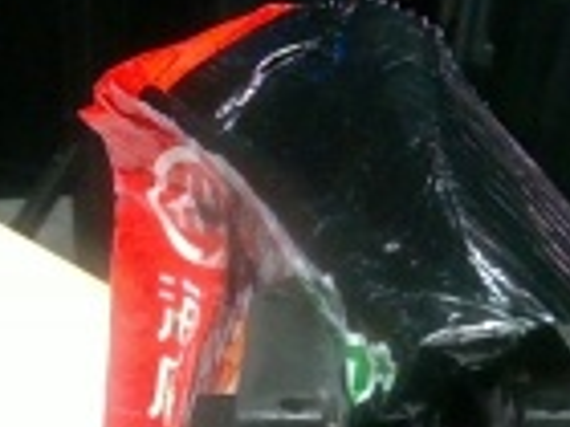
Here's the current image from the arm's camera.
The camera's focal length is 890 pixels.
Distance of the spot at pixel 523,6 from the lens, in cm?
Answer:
Somewhere near 219.3cm.
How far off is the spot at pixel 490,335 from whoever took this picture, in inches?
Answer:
3.2in from the camera.
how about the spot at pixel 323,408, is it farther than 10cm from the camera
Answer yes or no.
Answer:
No
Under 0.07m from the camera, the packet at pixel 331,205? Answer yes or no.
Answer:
No
